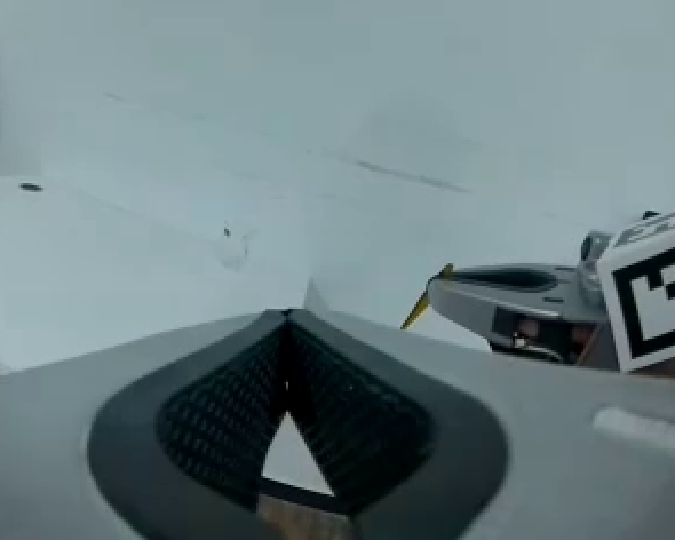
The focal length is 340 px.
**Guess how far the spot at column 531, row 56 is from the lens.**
711 millimeters

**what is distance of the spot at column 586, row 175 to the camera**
807 millimeters

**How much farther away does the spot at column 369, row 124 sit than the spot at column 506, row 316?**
542 millimeters

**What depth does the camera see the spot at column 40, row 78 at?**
743 millimeters

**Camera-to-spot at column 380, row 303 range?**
917 millimeters

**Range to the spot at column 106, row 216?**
775 millimeters

